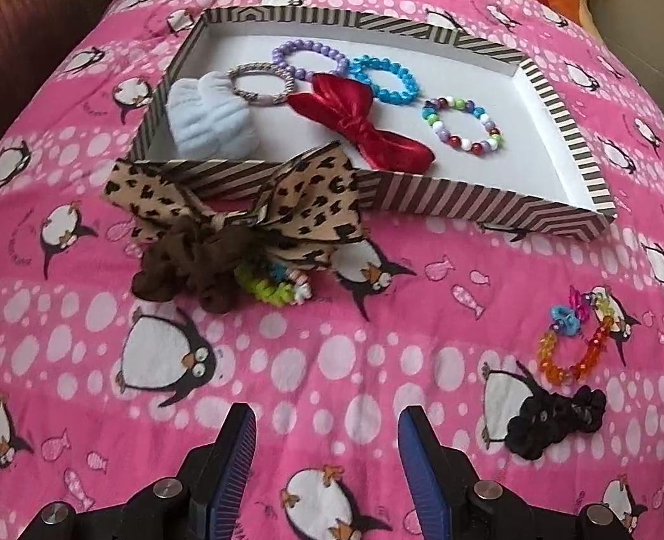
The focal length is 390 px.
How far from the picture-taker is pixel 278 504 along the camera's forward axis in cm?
15.5

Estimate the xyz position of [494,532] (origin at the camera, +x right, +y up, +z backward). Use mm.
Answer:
(32, -49, -57)

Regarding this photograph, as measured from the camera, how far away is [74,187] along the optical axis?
229 millimetres

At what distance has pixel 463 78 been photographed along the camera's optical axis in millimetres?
343

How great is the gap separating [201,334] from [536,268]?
21.4 centimetres

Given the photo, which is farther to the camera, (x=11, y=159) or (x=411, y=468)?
(x=11, y=159)

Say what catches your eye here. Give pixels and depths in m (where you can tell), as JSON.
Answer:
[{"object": "red satin bow", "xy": [362, 120], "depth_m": 0.249}, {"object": "multicoloured bead bracelet", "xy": [463, 125]}, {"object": "pink penguin-print bedspread", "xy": [330, 365], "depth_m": 0.192}, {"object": "white scrunchie", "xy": [213, 120], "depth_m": 0.215}, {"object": "purple bead bracelet", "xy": [308, 56]}, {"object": "silver bracelet", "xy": [260, 81]}]

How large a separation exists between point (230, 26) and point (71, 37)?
0.377 meters

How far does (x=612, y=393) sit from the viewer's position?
20.2cm

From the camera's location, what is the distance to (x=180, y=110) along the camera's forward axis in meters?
0.219

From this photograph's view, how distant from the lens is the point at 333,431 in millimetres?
175

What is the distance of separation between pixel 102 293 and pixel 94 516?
15.9 centimetres

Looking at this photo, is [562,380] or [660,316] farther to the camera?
[660,316]

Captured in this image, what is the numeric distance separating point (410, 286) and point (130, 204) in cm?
16.2

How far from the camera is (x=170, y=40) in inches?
12.80

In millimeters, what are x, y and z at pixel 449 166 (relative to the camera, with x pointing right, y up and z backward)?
(85, 78, -273)

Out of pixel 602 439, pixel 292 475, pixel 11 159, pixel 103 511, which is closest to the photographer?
pixel 103 511

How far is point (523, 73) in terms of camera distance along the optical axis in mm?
345
